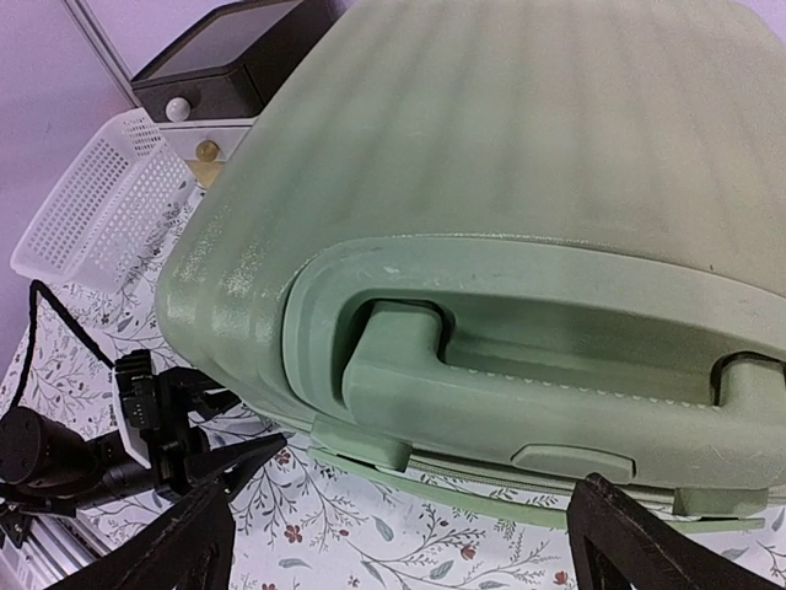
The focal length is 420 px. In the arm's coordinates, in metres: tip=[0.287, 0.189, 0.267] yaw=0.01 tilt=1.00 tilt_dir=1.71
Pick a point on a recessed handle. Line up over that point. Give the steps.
Recessed handle: at (528, 393)
Where the gripper would land: (462, 517)
Offset right in the picture ≈ 0.036 m
Offset up in the picture ≈ 0.033 m
Picture right, in the arm's axes = (cos(yaw), sin(yaw)) = (cos(0.01), sin(0.01)) = (1.000, 0.010)
Picture up, in the arm's axes = (-sin(yaw), cos(yaw)) = (-0.010, 1.000)
Move = offset right · picture right + offset up · picture up = 0.036 · (1.000, 0.010) + 0.033 · (-0.010, 1.000) = (0.036, 0.033) m
Goal = tip + move = (0.287, 0.189) + (0.036, 0.033) = (0.323, 0.222) m
Length of the move = √(0.036² + 0.033²) = 0.049 m
Lined up before moving (within 0.02 m)? 0.049 ≥ 0.02, so no
